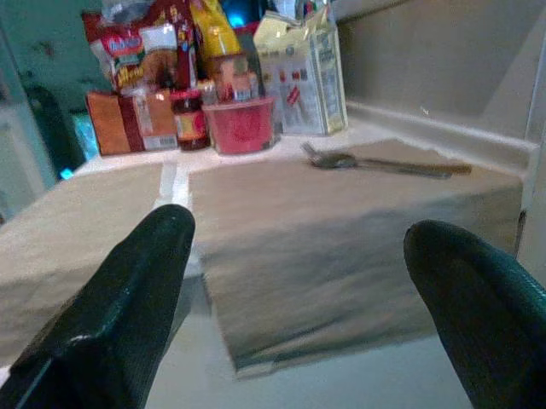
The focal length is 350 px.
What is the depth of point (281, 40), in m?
0.625
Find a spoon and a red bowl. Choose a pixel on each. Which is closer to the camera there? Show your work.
Spoon: pixel (376, 164), depth ≈ 44.4 cm
Red bowl: pixel (241, 124), depth ≈ 55.9 cm
Depths: 44.4 < 55.9
Answer: spoon
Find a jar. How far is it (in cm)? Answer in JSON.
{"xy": [190, 119], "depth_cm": 63.2}
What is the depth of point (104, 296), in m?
0.061
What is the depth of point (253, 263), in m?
0.318
